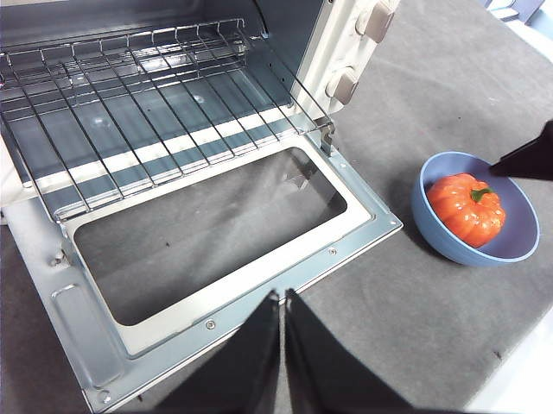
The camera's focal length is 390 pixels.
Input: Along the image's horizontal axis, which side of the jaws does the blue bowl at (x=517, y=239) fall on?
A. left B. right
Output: B
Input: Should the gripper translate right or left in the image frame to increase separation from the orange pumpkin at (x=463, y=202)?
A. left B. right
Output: A
